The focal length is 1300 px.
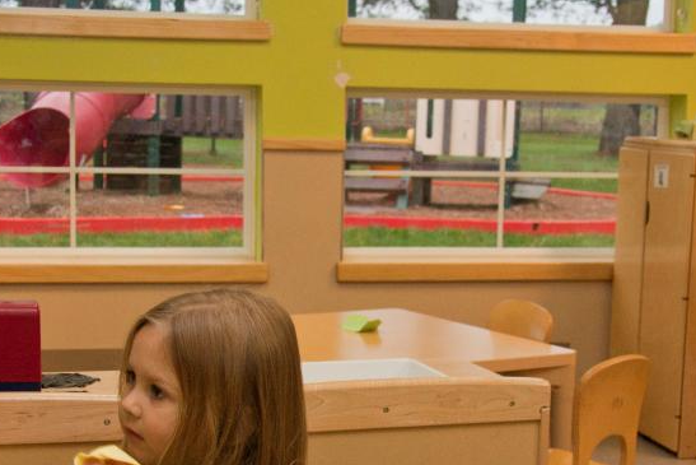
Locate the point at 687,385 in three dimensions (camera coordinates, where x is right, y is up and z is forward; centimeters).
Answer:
(132, -59, 504)

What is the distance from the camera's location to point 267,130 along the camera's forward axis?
532cm

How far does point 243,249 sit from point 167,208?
1.19 ft

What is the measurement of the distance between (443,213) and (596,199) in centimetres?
73

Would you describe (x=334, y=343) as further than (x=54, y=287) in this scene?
No

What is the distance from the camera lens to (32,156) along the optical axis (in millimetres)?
5407

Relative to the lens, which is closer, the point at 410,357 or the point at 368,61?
the point at 410,357

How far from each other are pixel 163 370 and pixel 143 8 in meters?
3.97

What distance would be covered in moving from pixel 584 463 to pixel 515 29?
269 cm

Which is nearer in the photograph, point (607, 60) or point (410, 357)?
point (410, 357)

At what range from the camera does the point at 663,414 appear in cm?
517

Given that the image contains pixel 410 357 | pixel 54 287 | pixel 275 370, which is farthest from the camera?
pixel 54 287

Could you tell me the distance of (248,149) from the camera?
5.47 m

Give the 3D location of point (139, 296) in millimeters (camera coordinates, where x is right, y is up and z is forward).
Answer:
(-848, -258, 5254)

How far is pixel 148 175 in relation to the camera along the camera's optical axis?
543 centimetres

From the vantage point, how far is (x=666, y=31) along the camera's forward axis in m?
5.75

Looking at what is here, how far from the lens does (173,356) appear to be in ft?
5.16

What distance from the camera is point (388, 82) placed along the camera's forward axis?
544 centimetres

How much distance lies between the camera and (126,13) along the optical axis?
208 inches

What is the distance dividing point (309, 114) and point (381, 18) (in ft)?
1.77

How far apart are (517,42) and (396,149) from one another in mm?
682

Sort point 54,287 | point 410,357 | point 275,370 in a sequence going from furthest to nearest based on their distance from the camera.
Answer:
point 54,287 > point 410,357 > point 275,370

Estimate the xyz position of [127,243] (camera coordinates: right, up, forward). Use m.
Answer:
(-0.93, -0.05, 5.47)
